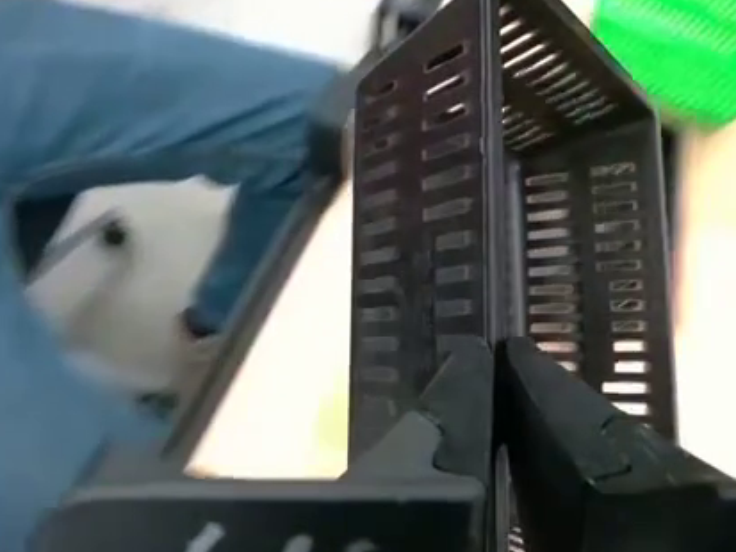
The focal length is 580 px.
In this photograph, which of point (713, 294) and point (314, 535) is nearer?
point (314, 535)

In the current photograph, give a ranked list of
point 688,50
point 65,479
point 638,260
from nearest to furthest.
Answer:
point 638,260
point 688,50
point 65,479

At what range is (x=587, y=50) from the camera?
0.542 ft

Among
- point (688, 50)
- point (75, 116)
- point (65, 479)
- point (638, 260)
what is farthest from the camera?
point (75, 116)

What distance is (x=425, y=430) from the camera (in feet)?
0.225

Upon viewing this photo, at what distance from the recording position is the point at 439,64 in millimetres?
135

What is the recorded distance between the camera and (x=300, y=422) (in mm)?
296

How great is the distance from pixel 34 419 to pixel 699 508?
51.1cm

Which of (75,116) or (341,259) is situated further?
(75,116)

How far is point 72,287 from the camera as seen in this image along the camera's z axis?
1.143m

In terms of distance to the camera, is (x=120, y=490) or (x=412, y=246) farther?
(x=412, y=246)

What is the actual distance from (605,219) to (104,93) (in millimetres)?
533

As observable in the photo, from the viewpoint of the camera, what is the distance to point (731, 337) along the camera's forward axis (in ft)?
1.097

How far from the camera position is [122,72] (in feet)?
1.908

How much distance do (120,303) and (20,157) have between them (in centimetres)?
61.2

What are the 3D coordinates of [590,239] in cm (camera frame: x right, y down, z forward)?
(7.9, -1.3, 19.5)

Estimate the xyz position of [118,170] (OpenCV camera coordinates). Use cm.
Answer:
(-24.9, -10.8, 61.0)

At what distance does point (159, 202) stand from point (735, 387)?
1.146 m

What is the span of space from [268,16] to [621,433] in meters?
1.714

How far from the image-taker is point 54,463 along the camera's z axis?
0.451m

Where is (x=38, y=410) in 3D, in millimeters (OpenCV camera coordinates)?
(-246, 101, 467)

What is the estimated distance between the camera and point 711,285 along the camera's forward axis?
35.0 centimetres

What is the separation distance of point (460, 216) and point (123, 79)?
55.7 centimetres
